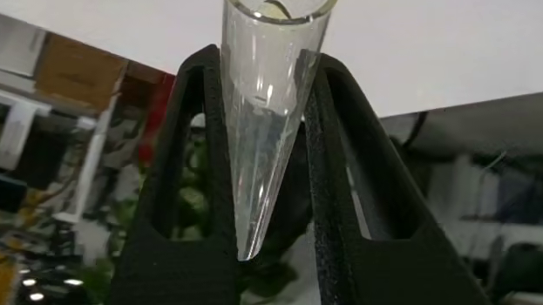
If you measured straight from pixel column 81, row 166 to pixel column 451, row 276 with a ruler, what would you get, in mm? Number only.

3090

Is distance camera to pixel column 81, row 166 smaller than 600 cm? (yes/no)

yes

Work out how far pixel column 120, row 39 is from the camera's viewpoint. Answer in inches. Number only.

17.1

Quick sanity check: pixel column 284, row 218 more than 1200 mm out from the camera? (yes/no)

yes

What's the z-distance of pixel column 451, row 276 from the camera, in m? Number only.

0.082

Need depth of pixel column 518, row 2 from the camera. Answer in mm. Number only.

252

